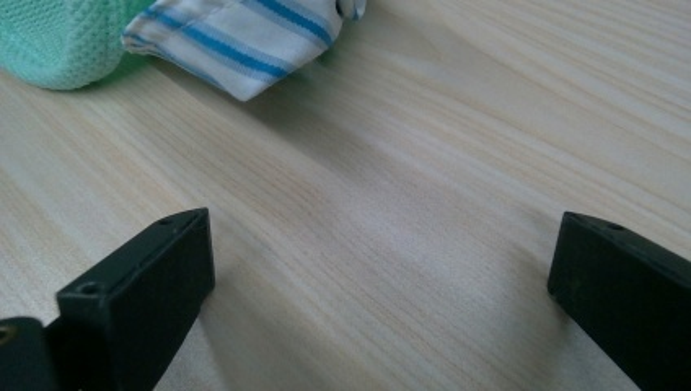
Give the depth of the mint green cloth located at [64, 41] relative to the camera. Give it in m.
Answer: 0.115 meters
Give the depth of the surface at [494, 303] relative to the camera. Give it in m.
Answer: 0.095 meters
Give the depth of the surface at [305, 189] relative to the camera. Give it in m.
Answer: 0.111 meters
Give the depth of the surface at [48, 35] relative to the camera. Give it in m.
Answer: 0.128 meters
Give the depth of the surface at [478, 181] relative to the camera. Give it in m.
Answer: 0.112 meters
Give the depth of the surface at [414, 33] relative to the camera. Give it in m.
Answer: 0.143 meters
